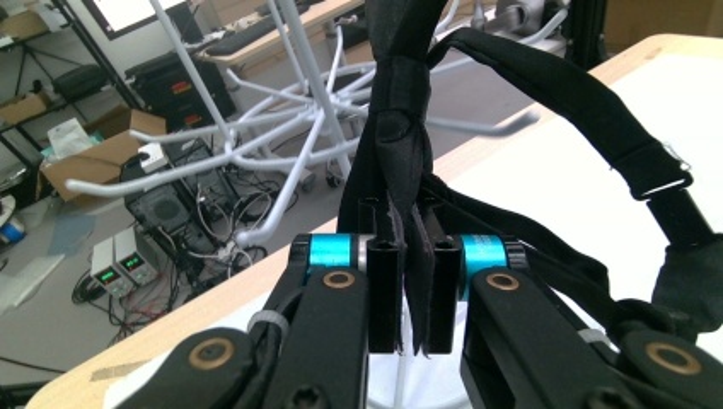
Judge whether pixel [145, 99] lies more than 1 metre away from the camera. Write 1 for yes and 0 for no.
1
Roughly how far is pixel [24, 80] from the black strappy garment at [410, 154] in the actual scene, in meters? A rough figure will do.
roughly 3.3 metres
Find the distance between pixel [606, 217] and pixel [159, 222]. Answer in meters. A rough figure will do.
roughly 1.4 metres
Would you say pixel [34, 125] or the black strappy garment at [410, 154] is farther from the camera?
pixel [34, 125]
